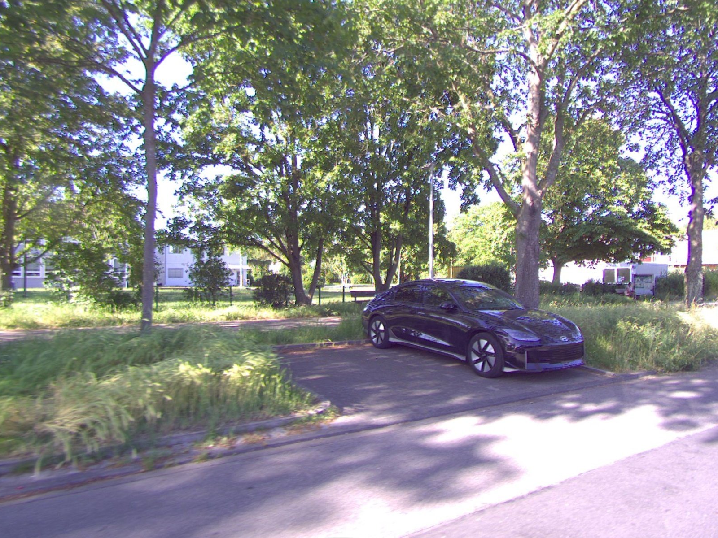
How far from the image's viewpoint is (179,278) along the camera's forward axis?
61943mm

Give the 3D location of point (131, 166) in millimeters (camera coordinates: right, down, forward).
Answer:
(-7322, -3180, 13944)

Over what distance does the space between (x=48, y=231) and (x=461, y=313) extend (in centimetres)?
1308

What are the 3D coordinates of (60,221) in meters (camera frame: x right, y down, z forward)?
(-9.50, -1.45, 13.71)

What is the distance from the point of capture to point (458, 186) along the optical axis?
1924 centimetres

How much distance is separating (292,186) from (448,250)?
24.6 ft

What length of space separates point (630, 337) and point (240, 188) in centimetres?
1154

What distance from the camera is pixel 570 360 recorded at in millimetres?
6863

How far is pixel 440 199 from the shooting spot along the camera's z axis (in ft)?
52.4

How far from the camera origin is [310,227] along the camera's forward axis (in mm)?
14742

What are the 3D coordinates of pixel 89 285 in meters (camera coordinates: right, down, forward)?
(-8.57, 0.50, 13.71)

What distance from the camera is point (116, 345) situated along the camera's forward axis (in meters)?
5.46

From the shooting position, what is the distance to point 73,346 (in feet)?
18.3

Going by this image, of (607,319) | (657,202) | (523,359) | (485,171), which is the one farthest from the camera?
(657,202)

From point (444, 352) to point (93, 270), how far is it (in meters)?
11.3

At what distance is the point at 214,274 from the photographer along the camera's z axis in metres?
15.7

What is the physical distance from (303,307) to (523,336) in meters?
9.64

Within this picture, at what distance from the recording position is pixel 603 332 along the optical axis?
874 cm

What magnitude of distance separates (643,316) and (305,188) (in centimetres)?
950

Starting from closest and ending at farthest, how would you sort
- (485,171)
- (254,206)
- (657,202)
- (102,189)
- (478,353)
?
(478,353) < (485,171) < (102,189) < (254,206) < (657,202)

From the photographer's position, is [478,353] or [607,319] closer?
[478,353]

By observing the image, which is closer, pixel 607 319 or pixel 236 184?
pixel 607 319

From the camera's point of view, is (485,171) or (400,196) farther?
(400,196)
